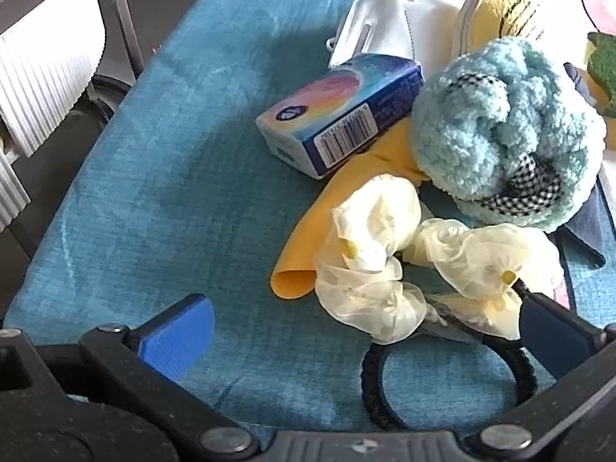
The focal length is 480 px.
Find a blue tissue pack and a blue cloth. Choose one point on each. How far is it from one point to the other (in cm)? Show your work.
Blue tissue pack: at (342, 119), depth ≈ 21.5 cm
Blue cloth: at (167, 163), depth ≈ 24.6 cm
Offset in the image plane ≈ 10.1 cm
Depth offset = 24.6 − 21.5 = 3.1 cm
Total distance = √(offset in the image plane² + depth offset²) = √(10.1² + 3.1²) = 10.6 cm
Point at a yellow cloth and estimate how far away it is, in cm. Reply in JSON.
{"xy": [319, 229], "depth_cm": 18.4}
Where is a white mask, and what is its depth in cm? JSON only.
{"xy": [383, 30], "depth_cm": 29.9}
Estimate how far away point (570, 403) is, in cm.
6.8
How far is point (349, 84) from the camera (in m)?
0.231
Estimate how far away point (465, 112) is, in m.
0.176
